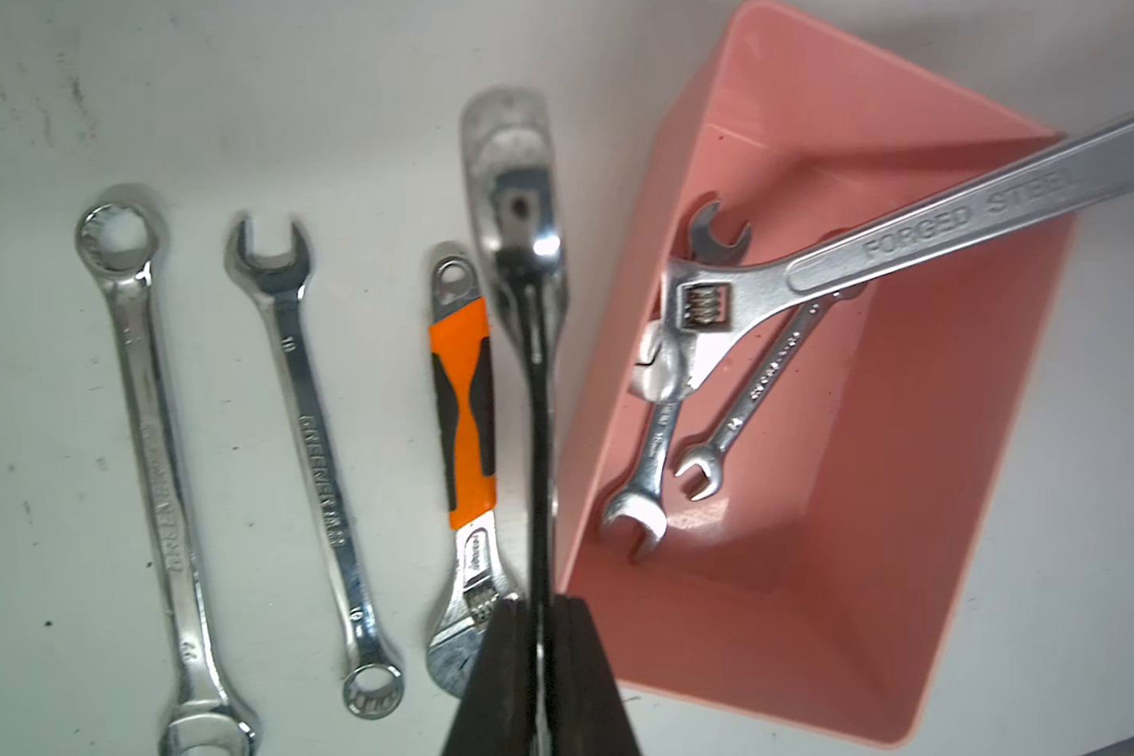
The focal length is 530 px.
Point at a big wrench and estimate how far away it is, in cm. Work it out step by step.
Pixel: (208, 714)
Edges: (121, 201), (209, 745)
Size in pixels = sqrt((209 - 121)^2 + (745 - 201)^2) = 551 px
Real size ≈ 24.3 cm
Depth = focal length * real size / size in pixels = 530 * 24.3 / 551 = 23.4 cm
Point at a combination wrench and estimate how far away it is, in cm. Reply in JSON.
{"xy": [632, 504], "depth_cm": 26.9}
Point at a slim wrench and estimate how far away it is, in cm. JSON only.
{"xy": [1087, 161], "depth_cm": 18.9}
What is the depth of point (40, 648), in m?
0.241
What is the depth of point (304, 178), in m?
0.244
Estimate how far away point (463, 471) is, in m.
0.247
